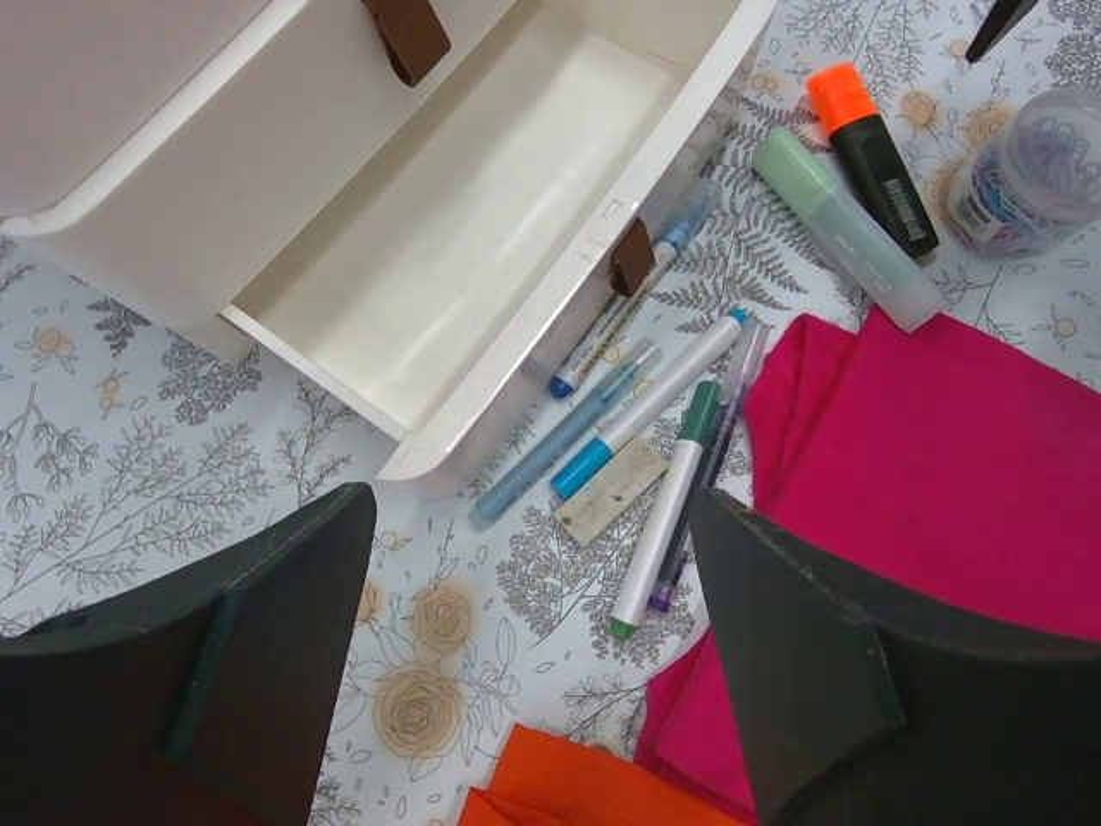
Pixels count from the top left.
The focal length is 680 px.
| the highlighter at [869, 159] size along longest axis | 4.2 in. |
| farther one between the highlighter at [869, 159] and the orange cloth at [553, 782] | The highlighter. |
